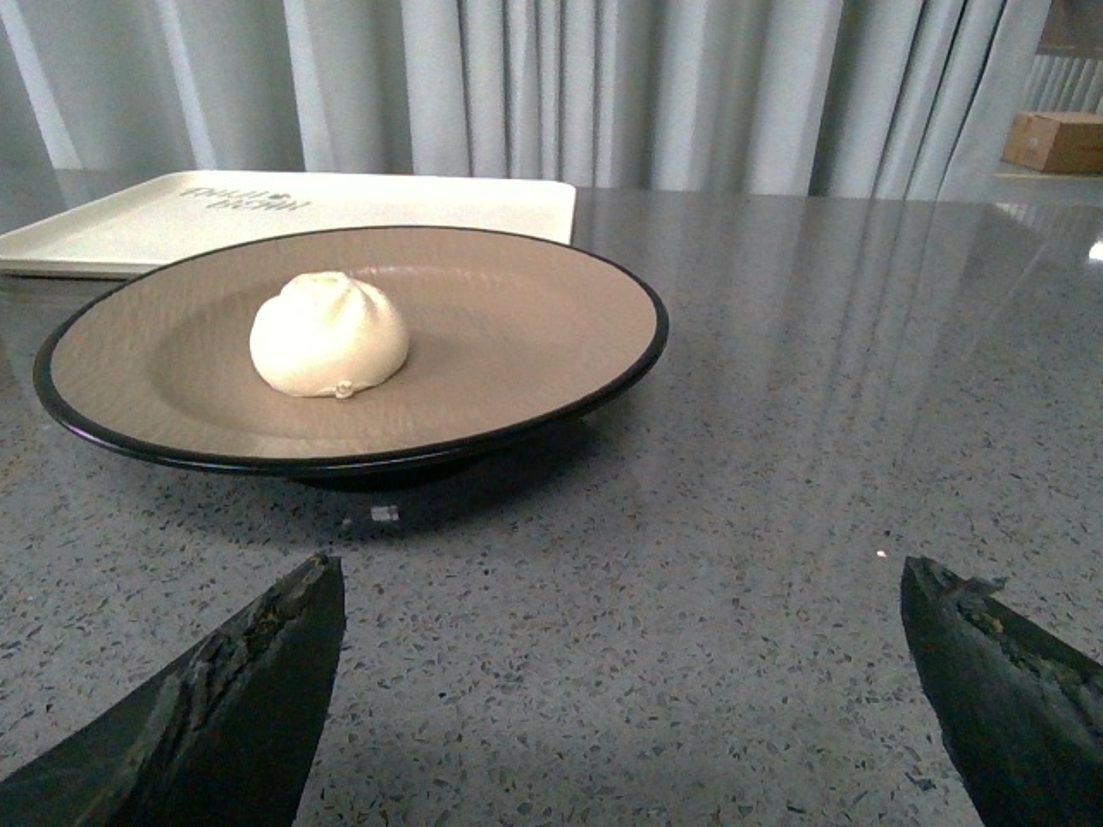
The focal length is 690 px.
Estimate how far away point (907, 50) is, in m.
0.61
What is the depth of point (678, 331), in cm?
37.6
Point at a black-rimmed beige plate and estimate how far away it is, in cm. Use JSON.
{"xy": [516, 328], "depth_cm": 30.6}
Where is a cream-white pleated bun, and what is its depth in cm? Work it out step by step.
Pixel: (328, 335)
Endpoints: (251, 331), (409, 338)
Size in pixels = √((409 − 251)² + (338 − 331)²) = 158 px
True size ≈ 5.7 cm
Depth = focal length × true size / size in pixels = 690 × 5.7 / 158 = 24.9 cm
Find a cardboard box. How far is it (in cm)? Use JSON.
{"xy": [1055, 140], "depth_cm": 71.5}
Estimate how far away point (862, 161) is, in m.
0.67
